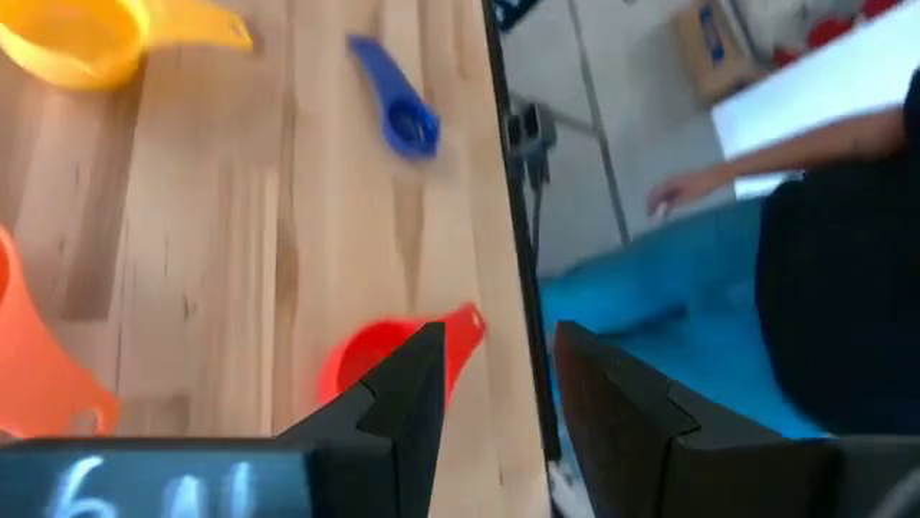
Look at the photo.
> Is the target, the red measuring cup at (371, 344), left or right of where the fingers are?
Left.
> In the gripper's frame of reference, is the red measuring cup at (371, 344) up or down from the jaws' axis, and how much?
Down: 10.6 cm.
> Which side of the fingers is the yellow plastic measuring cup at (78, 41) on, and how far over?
Left: 24.7 cm.
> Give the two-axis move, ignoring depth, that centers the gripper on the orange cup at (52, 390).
Left: 18.9 cm and down: 6.5 cm.
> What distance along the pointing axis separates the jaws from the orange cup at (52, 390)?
7.2 cm.
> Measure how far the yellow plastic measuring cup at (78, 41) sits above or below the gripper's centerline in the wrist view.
Up: 8.7 cm.
